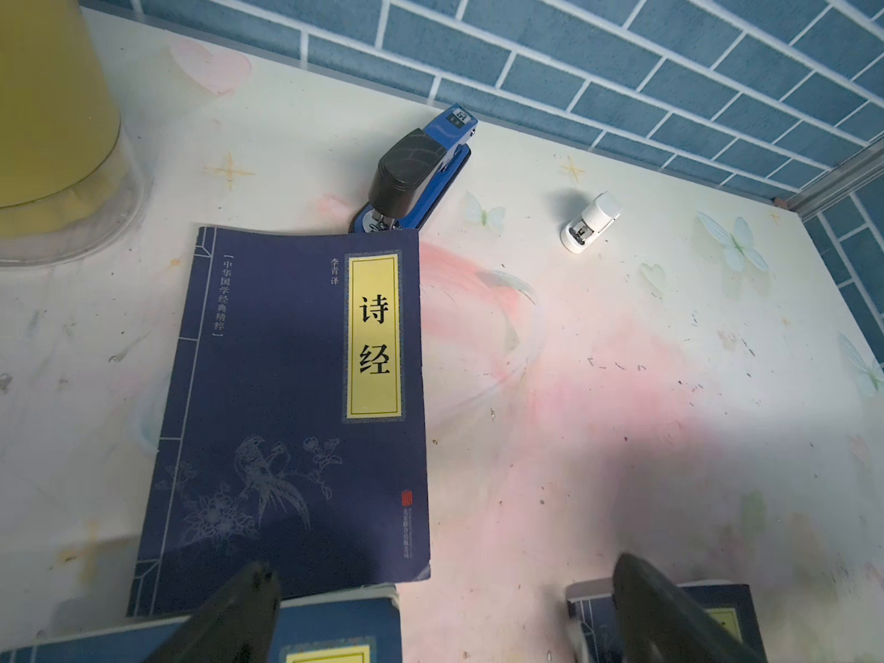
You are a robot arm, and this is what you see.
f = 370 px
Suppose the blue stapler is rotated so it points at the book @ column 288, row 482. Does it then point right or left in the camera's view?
left

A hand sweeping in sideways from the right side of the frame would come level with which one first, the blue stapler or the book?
the blue stapler

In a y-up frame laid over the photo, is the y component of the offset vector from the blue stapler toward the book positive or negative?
negative

